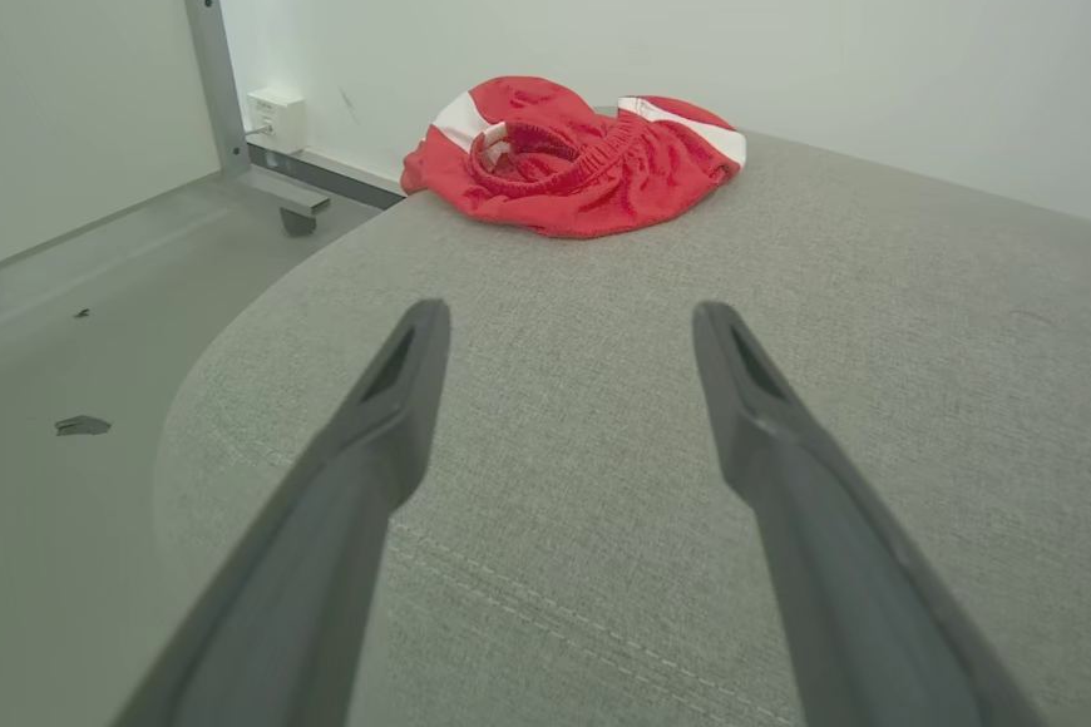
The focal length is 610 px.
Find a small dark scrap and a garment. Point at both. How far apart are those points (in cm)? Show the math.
Small dark scrap: at (82, 424), depth ≈ 63.6 cm
Garment: at (562, 171), depth ≈ 39.0 cm
Offset in the image plane ≈ 55.8 cm
Depth offset = 63.6 − 39.0 = 24.6 cm
Total distance = √(offset in the image plane² + depth offset²) = √(55.8² + 24.6²) = 61.0 cm
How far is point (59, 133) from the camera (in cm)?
72.2
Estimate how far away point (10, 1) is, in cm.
63.7
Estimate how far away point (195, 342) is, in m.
0.754
